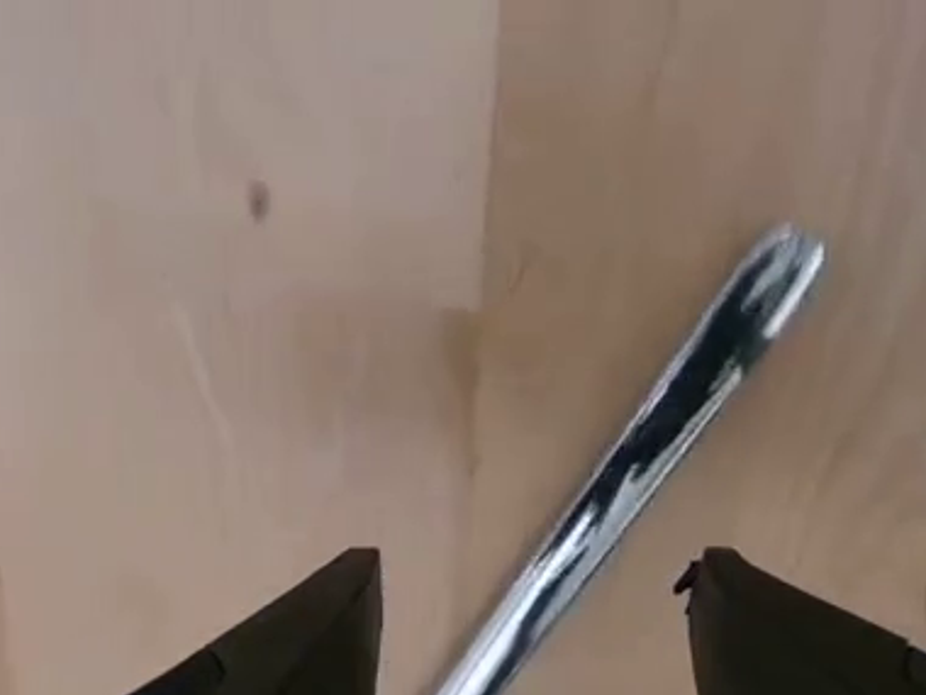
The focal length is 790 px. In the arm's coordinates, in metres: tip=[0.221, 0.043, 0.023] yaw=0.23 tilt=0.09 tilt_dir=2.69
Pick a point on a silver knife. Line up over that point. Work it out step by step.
Silver knife: pixel (637, 464)
Spot straight below the gripper: (545, 499)
Offset right in the picture ≈ 0.015 m
Offset up in the picture ≈ 0.008 m
Picture right, in the arm's axes = (cos(yaw), sin(yaw)) = (cos(0.23), sin(0.23)) = (0.974, 0.228)
Picture up, in the arm's axes = (-sin(yaw), cos(yaw)) = (-0.228, 0.974)
Move = offset right * picture right + offset up * picture up = 0.015 * (0.974, 0.228) + 0.008 * (-0.228, 0.974) = (0.013, 0.011) m
Goal = tip + move = (0.221, 0.043) + (0.013, 0.011) = (0.234, 0.054) m
Length of the move = sqrt(0.013^2 + 0.011^2) = 0.017 m
Lined up to begin with (within 0.02 m)? 0.017 < 0.02, so yes
